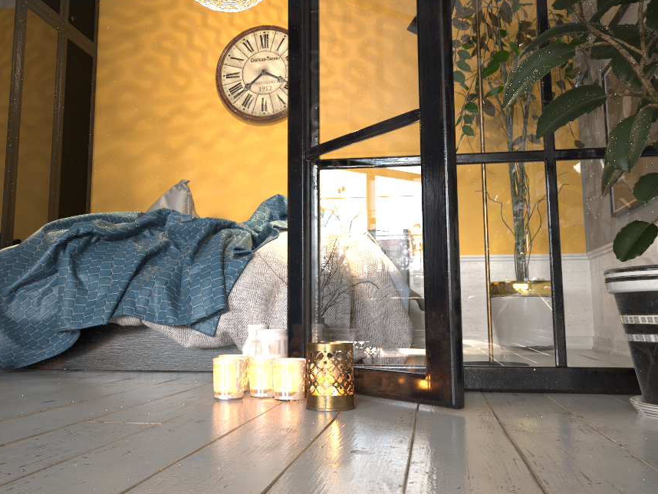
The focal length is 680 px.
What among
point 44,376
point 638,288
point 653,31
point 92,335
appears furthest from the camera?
point 92,335

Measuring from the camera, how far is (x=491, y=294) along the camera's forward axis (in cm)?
186

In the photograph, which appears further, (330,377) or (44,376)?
(44,376)

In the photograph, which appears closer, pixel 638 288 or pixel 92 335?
pixel 638 288

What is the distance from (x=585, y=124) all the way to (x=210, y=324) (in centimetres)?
134

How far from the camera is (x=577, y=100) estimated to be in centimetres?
152

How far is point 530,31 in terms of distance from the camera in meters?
1.92

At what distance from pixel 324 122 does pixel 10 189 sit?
279cm

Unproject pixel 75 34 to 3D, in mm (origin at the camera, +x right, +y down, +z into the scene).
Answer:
(-1798, -1509, 4705)

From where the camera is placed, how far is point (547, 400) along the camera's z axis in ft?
5.47

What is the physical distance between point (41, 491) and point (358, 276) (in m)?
1.03

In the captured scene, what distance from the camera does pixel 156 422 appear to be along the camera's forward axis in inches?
51.3

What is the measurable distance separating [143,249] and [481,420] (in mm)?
1607

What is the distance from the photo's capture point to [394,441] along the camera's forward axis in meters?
1.11

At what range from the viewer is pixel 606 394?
1.80 meters

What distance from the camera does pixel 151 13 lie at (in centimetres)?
502

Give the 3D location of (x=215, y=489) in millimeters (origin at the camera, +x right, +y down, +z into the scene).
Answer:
(-131, 280, 797)

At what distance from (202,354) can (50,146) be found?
101 inches

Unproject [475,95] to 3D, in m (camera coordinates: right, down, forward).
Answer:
(0.41, -0.43, 1.92)

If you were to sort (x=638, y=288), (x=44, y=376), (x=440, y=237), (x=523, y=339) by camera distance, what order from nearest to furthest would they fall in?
(x=638, y=288) → (x=440, y=237) → (x=523, y=339) → (x=44, y=376)

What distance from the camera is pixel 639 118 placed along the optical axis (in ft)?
4.24

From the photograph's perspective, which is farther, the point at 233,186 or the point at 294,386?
the point at 233,186

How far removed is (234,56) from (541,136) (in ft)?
12.0
